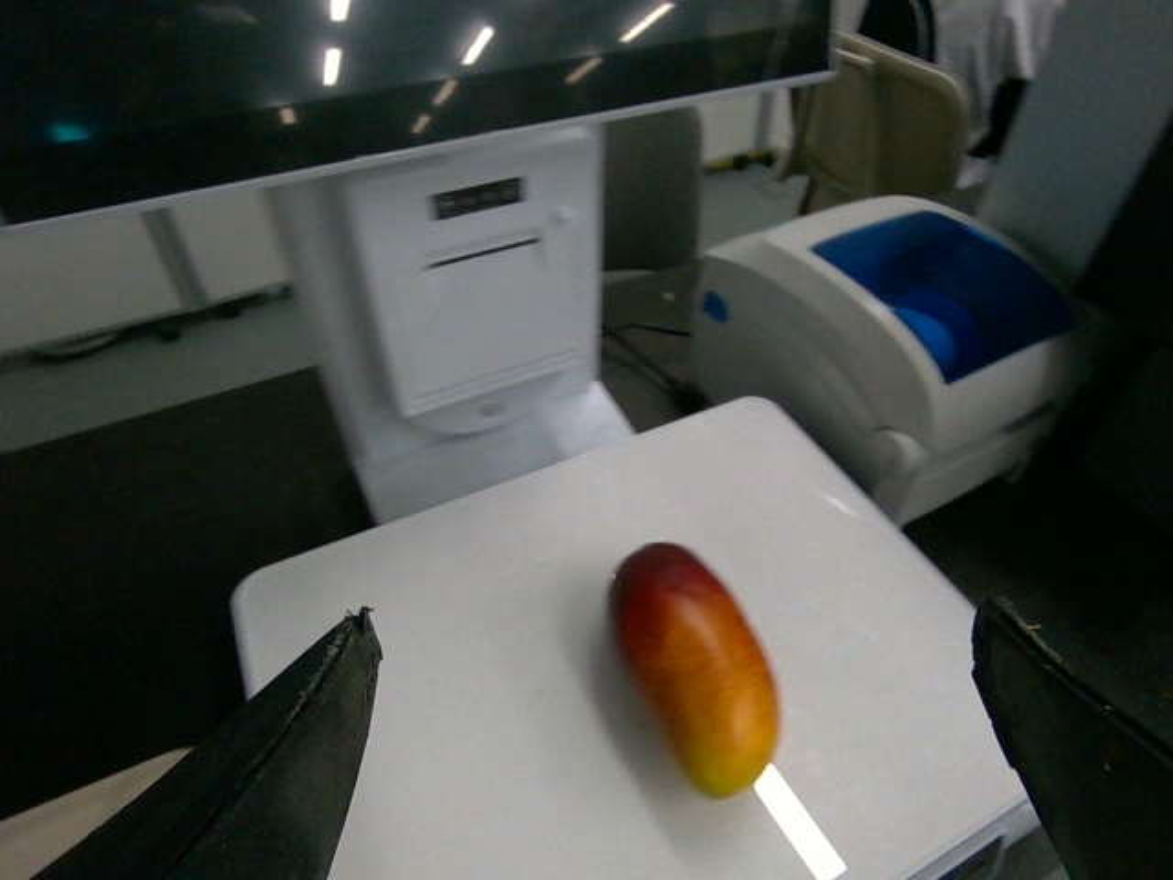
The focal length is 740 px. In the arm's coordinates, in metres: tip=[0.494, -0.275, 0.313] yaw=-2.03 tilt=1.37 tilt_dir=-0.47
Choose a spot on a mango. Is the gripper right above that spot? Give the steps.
Mango: pixel (693, 655)
Where the gripper would land: below the image
Error right in the image ≈ 0.030 m
Error up in the image ≈ 0.114 m
Image right, in the arm's axes = (cos(yaw), sin(yaw)) = (cos(-2.03), sin(-2.03)) = (-0.443, -0.896)
Image up, in the arm's axes = (-sin(yaw), cos(yaw)) = (0.896, -0.443)
Move = error right * image right + error up * image up = 0.030 * (-0.443, -0.896) + 0.114 * (0.896, -0.443) = (0.089, -0.077) m
Target = tip + move = (0.494, -0.275) + (0.089, -0.077) = (0.583, -0.352) m
Length of the move = sqrt(0.089^2 + (-0.077)^2) = 0.118 m
Lined up (within 0.02 m)? 0.118 >= 0.02, so no
